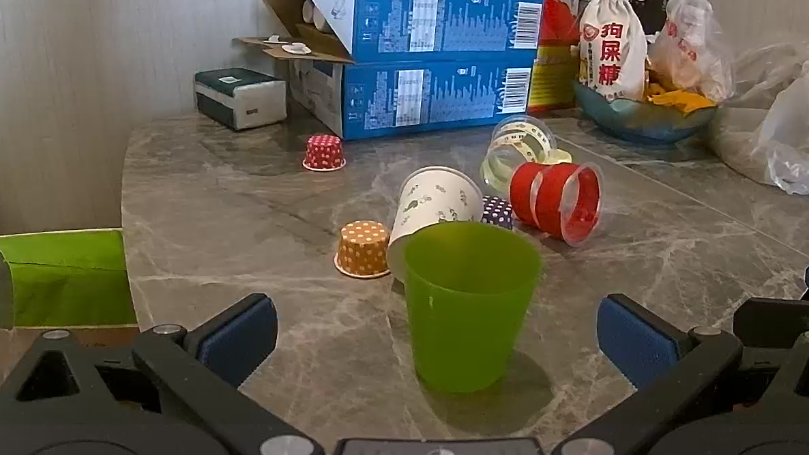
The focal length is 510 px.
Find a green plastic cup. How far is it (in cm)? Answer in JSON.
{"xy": [471, 275], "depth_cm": 30.0}
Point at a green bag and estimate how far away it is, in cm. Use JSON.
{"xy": [54, 278], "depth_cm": 37.1}
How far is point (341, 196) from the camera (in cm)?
51.8
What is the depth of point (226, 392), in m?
0.073
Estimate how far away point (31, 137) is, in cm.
61.5
